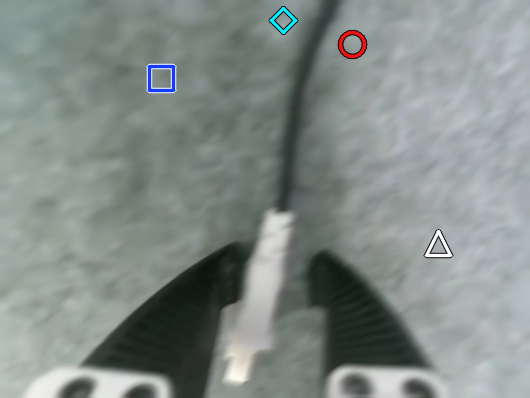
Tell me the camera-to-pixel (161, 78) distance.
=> 102 millimetres.
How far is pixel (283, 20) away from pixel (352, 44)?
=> 19 millimetres.
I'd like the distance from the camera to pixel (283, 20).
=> 96 millimetres.
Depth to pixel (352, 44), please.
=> 98 millimetres.
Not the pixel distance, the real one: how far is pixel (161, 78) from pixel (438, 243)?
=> 95 millimetres.
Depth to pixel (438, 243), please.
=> 116 millimetres.
